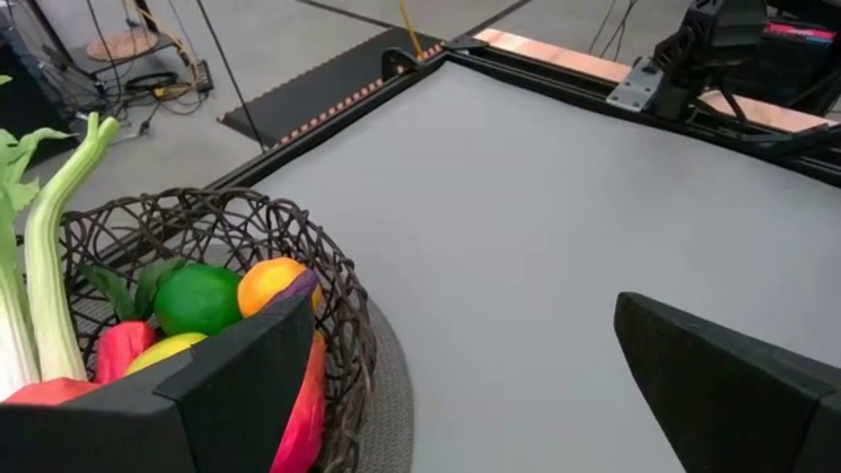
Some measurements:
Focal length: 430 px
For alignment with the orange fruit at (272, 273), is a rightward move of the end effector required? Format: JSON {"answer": false}
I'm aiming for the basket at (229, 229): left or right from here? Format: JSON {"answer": "left"}
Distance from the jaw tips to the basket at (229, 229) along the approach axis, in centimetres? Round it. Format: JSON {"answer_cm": 24}
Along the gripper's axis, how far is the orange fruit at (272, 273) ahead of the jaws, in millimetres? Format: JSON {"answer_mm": 172}
